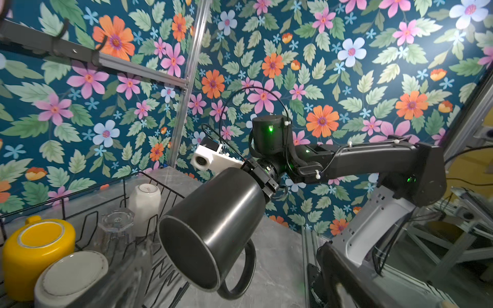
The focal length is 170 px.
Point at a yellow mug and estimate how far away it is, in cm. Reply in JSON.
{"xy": [43, 241], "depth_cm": 27.4}
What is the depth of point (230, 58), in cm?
75.3
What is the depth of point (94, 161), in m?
0.568
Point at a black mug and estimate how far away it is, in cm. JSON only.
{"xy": [208, 227], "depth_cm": 15.1}
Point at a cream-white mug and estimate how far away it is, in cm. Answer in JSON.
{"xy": [144, 200], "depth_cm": 42.8}
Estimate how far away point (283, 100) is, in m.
0.720
